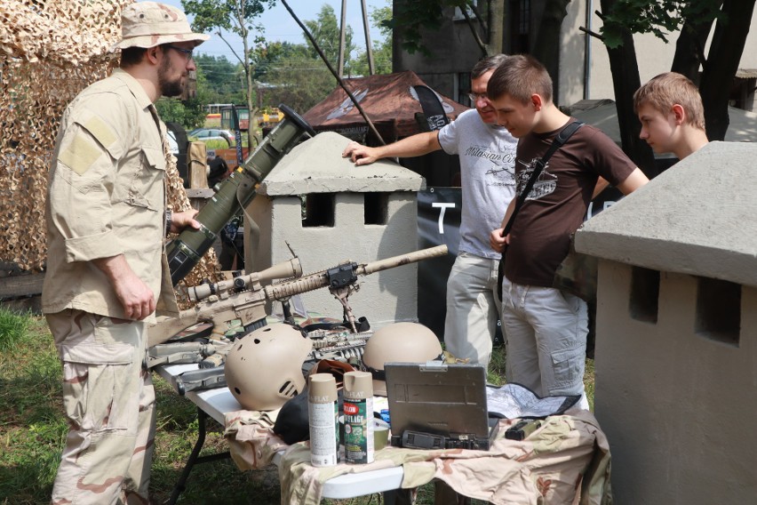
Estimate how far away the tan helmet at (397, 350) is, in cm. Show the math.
Edge pixels: (373, 387), (439, 340)
Physical span ≈ 31.4 cm
Apparent span = √((439 - 373)² + (387 - 340)²) = 81 px
Focal length ≈ 820 px
Depth = focal length × physical span / apparent span = 820 × 31.4 / 81 = 317.9 cm
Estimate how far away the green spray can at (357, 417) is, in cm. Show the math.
Edge pixels: (358, 370), (357, 464)
Physical span ≈ 28.6 cm
Apparent span = √((358 - 357)² + (464 - 370)²) = 94 px
Depth = focal length × physical span / apparent span = 820 × 28.6 / 94 = 249.5 cm
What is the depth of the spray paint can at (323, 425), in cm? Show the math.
Edge pixels: (322, 373), (324, 466)
Physical span ≈ 28.6 cm
Apparent span = √((324 - 322)² + (466 - 373)²) = 93 px
Depth = focal length × physical span / apparent span = 820 × 28.6 / 93 = 252.2 cm
